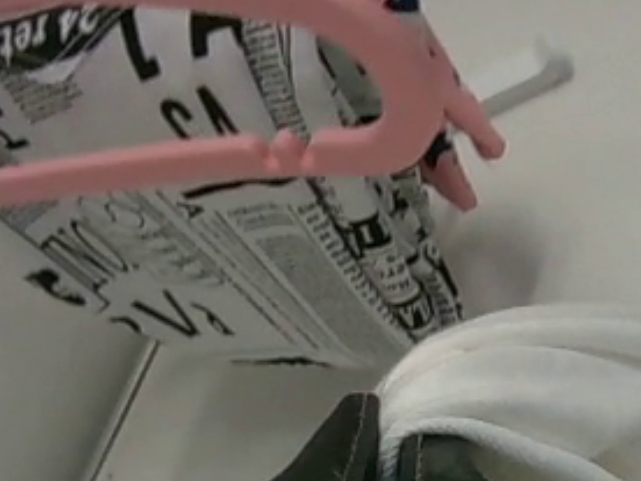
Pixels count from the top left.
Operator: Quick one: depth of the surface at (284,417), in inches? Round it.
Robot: 26 in
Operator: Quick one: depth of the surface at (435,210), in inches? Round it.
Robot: 27 in
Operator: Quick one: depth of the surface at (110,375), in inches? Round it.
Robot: 32 in
